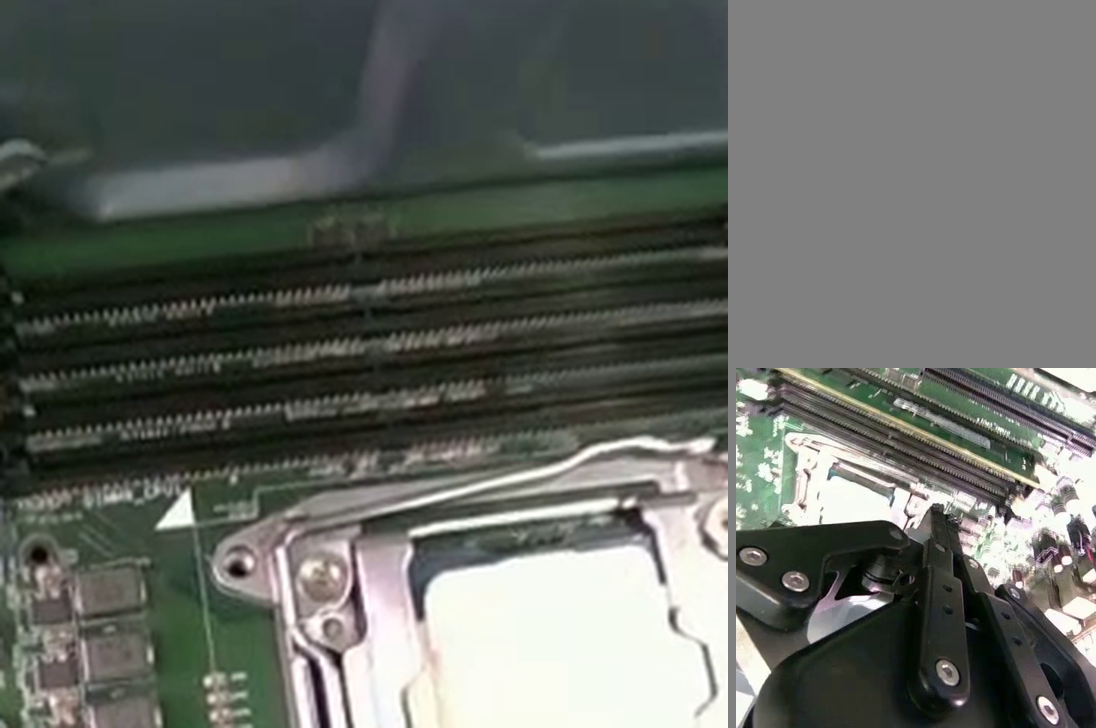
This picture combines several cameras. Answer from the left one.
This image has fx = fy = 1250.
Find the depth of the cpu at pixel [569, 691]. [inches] 7.7 inches
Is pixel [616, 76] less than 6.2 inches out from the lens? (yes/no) No
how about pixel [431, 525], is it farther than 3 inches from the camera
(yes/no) Yes
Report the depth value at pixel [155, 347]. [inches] 8.3 inches
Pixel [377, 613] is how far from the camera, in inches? 7.7 inches
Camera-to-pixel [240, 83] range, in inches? 7.6 inches
